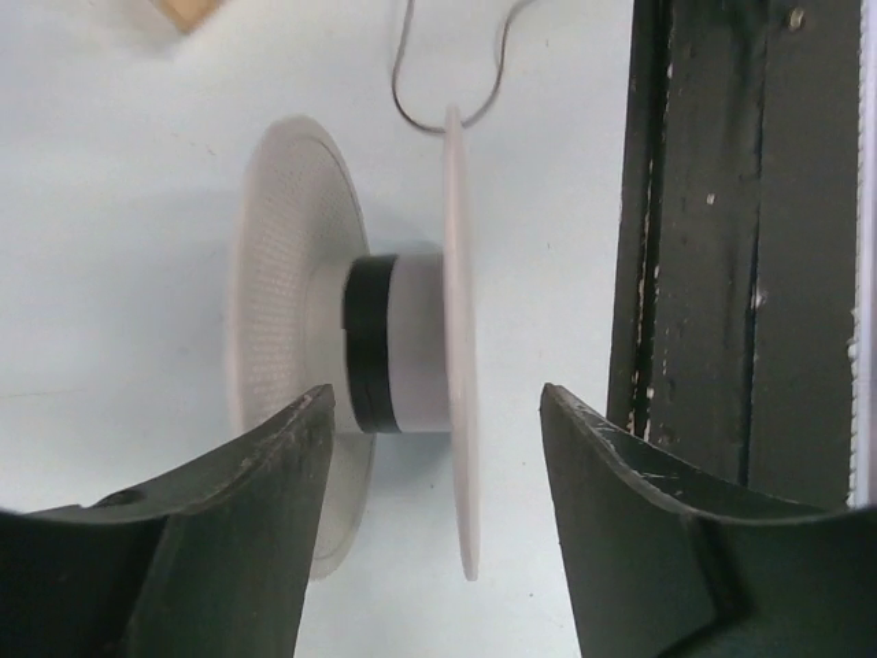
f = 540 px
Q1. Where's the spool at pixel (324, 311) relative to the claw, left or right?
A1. Left.

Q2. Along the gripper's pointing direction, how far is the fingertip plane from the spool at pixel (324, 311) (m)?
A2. It's 0.064 meters.

